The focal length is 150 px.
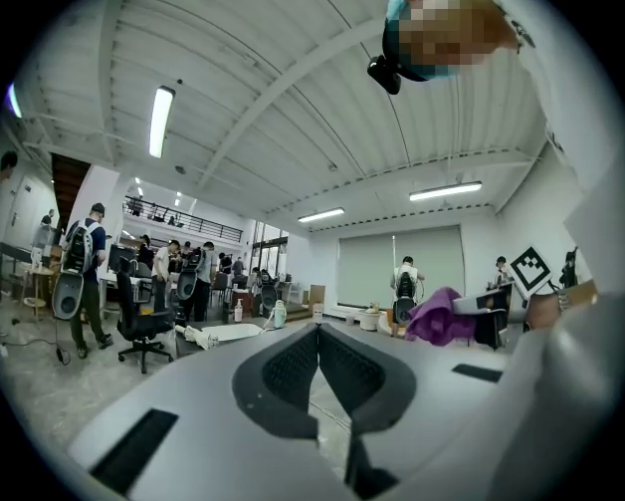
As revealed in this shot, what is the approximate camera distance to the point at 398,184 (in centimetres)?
220.4

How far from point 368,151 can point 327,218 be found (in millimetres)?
2485

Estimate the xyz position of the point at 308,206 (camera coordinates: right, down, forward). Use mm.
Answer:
(-102, -1006, 3370)

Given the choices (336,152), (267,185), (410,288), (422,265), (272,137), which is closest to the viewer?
(272,137)

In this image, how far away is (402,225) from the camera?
3.63 m

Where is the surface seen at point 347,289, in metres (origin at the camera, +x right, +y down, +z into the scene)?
(1.060, 1.168, 4.376)

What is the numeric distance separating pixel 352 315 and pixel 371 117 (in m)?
4.24

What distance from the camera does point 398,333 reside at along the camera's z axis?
224.0 cm

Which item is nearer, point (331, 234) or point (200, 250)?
point (200, 250)

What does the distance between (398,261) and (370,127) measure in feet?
10.73

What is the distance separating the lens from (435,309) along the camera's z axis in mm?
201

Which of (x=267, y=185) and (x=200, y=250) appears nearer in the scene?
(x=200, y=250)

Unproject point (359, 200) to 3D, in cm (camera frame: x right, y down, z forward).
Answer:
(101.8, -107.5, 308.1)

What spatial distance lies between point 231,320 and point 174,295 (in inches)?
92.80

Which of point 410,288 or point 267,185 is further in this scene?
point 267,185

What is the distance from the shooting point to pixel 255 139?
1654mm

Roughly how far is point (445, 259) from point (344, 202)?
281.4 centimetres

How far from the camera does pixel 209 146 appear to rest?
1.67 meters

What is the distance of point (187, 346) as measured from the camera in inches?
21.98

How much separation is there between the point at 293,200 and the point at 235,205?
1.40m

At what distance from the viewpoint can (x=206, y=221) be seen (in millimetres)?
5380

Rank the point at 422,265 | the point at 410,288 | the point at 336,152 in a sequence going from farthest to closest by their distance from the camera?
1. the point at 422,265
2. the point at 410,288
3. the point at 336,152

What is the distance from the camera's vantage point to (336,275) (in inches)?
182.17
